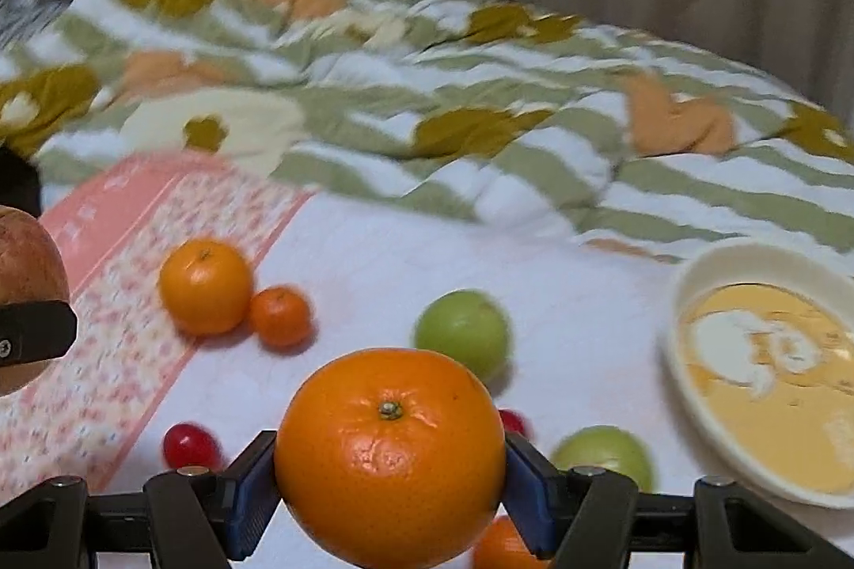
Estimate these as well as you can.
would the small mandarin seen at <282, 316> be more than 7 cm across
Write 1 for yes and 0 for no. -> 0
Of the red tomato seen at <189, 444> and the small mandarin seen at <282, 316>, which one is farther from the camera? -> the small mandarin
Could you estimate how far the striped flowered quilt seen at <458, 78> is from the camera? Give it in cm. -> around 93.9 cm
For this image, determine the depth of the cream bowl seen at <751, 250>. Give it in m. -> around 0.347 m
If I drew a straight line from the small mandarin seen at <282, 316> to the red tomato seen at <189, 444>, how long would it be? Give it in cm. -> around 9.2 cm
